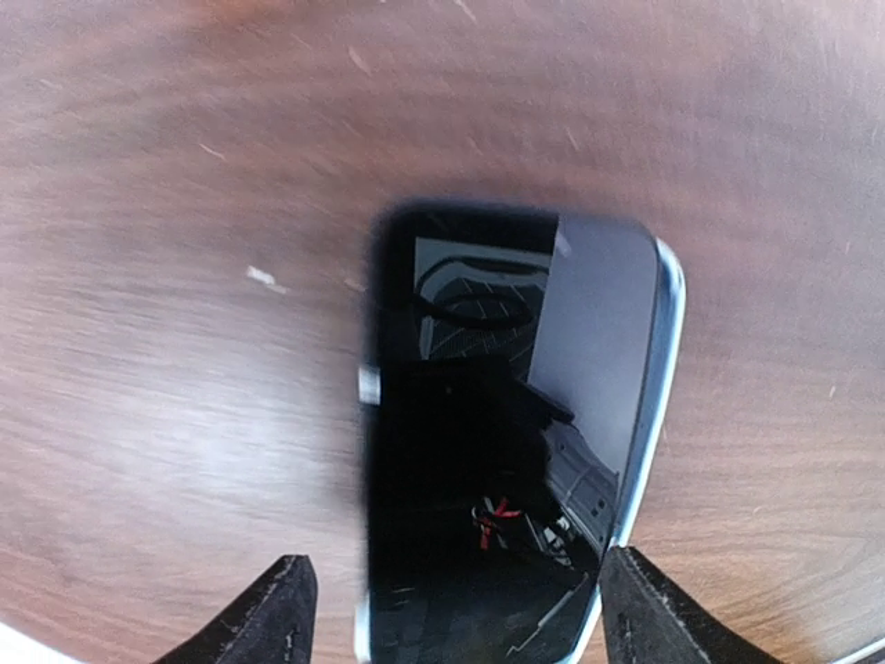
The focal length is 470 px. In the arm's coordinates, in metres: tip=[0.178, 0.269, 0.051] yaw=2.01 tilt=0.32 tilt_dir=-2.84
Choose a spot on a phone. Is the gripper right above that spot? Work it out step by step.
Phone: pixel (512, 429)
Spot straight below the gripper: (450, 503)
Gap right in the image ≈ 0.018 m
Gap up in the image ≈ 0.021 m
Image right, in the arm's axes = (cos(yaw), sin(yaw)) = (cos(2.01), sin(2.01)) = (-0.425, 0.905)
Image up, in the arm's axes = (-sin(yaw), cos(yaw)) = (-0.905, -0.425)
Move = gap right × image right + gap up × image up = 0.018 × (-0.425, 0.905) + 0.021 × (-0.905, -0.425) = (-0.027, 0.007) m
Target = tip + move = (0.178, 0.269) + (-0.027, 0.007) = (0.151, 0.276) m
Length of the move = √((-0.027)² + 0.007²) = 0.028 m
Lined up (within 0.02 m)? 0.028 ≥ 0.02, so no
